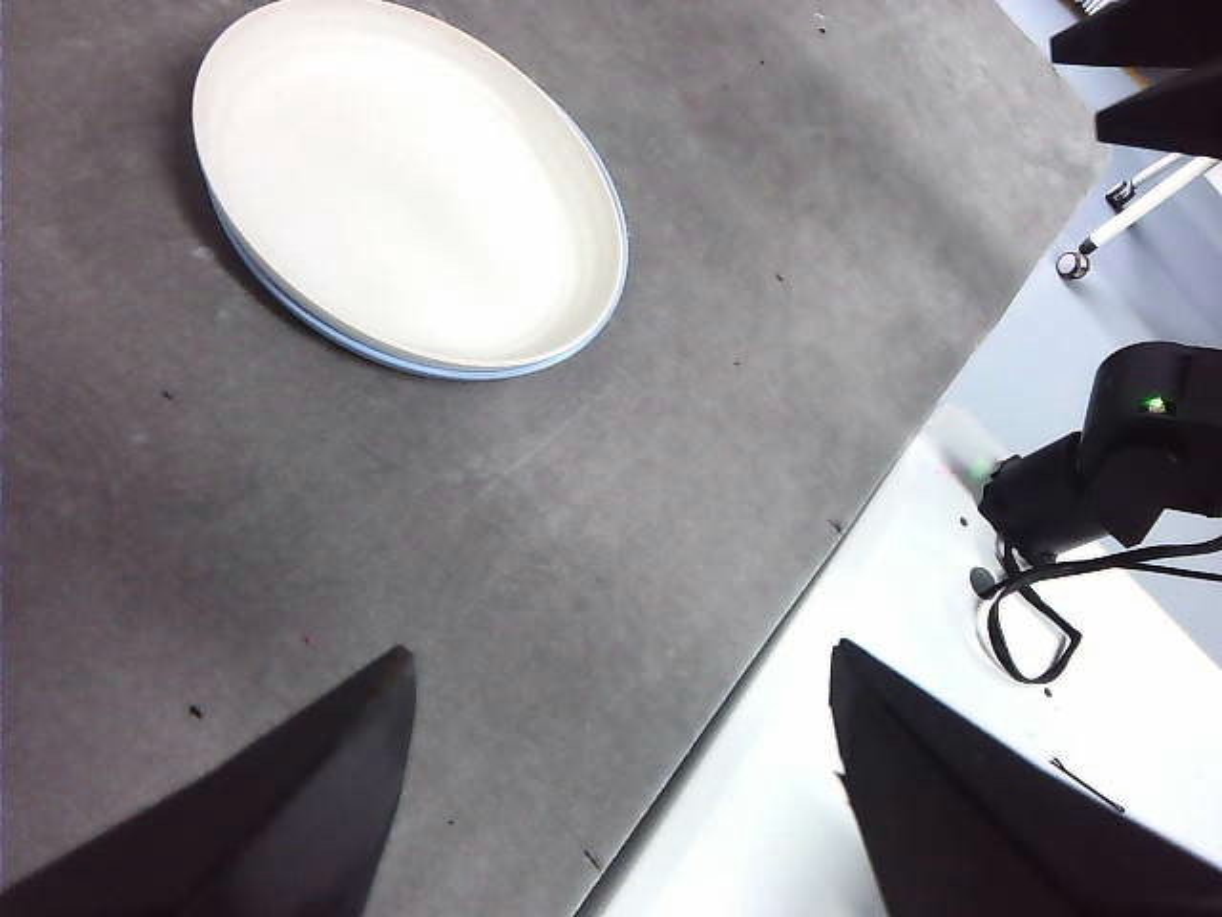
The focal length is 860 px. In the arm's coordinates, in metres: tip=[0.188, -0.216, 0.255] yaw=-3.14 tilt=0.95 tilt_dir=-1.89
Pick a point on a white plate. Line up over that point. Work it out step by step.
White plate: pixel (400, 182)
Where the gripper would land: (363, 848)
Gap right in the picture ≈ -0.030 m, after correcting for the viewing angle (in raw pixels, the point is right of the landing spot)
Gap up in the picture ≈ 0.294 m
Picture right, in the arm's axes = (cos(yaw), sin(yaw)) = (cos(-3.14), sin(-3.14)) = (-1.000, -0.002)
Picture up, in the arm's axes = (-sin(yaw), cos(yaw)) = (0.002, -1.000)
Move = gap right × picture right + gap up × picture up = -0.030 × (-1.000, -0.002) + 0.294 × (0.002, -1.000) = (0.031, -0.294) m
Target = tip + move = (0.188, -0.216) + (0.031, -0.294) = (0.219, -0.510) m
Length of the move = √(0.031² + (-0.294)²) = 0.296 m
Already lined up (within 0.02 m)? 0.296 ≥ 0.02, so no
